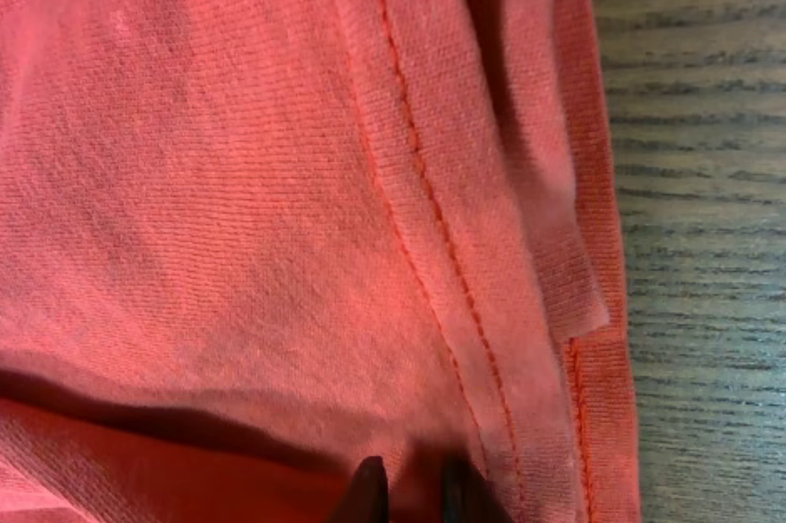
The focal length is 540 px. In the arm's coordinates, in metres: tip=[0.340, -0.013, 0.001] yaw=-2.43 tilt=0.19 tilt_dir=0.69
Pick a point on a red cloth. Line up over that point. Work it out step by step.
Red cloth: pixel (258, 234)
Going straight down, the gripper lands at: (431, 460)
Gap right in the image ≈ -0.027 m
Gap up in the image ≈ 0.043 m
Image right, in the arm's axes = (cos(yaw), sin(yaw)) = (cos(-2.43), sin(-2.43)) = (-0.757, -0.653)
Image up, in the arm's axes = (-sin(yaw), cos(yaw)) = (0.653, -0.757)
Move = gap right × image right + gap up × image up = -0.027 × (-0.757, -0.653) + 0.043 × (0.653, -0.757) = (0.049, -0.015) m
Goal = tip + move = (0.340, -0.013) + (0.049, -0.015) = (0.389, -0.028) m
Length of the move = √(0.049² + (-0.015)²) = 0.051 m
Lined up to begin with (within 0.02 m)? 0.051 ≥ 0.02, so no
